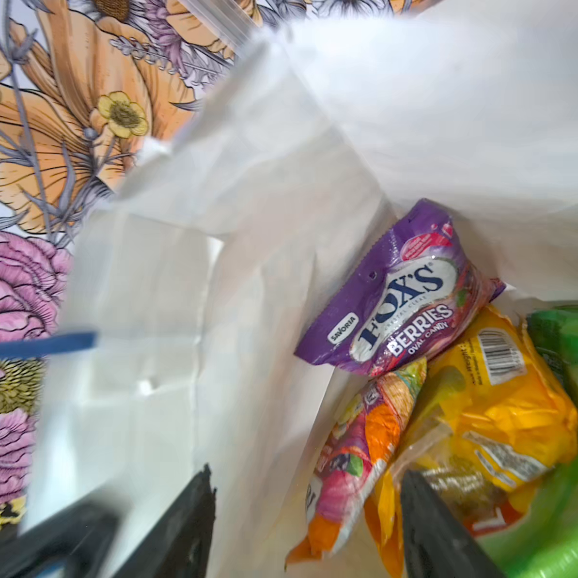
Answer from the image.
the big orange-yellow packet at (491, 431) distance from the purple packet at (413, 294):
8.6 centimeters
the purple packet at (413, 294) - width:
10.5 centimeters
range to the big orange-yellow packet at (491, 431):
18.8 centimeters
